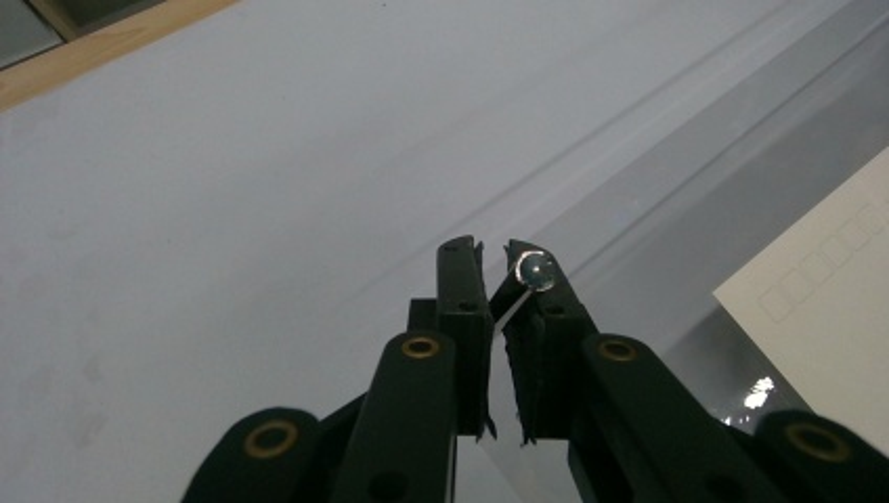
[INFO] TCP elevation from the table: 69 mm
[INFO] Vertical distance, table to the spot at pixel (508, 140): 0 mm
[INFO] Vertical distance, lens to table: 175 mm
